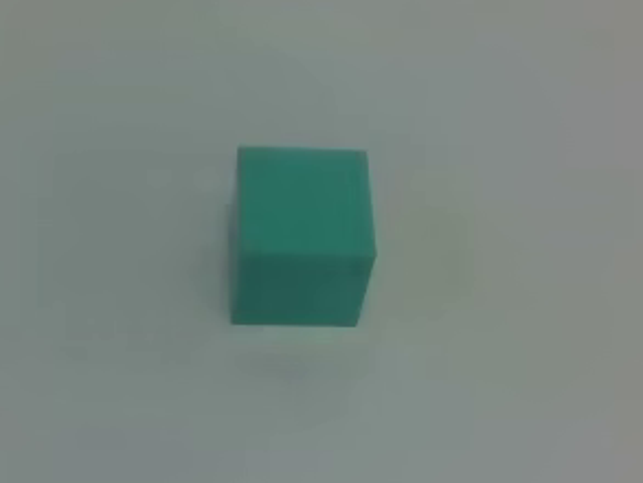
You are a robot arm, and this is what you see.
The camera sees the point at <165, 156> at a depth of 440 millimetres.
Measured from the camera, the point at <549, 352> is 409 millimetres away.
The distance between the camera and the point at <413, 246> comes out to 428 millimetres.
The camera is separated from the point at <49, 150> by 438 millimetres.
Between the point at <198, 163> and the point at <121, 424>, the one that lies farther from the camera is the point at <198, 163>.
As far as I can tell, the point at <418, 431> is 388 millimetres from the camera.
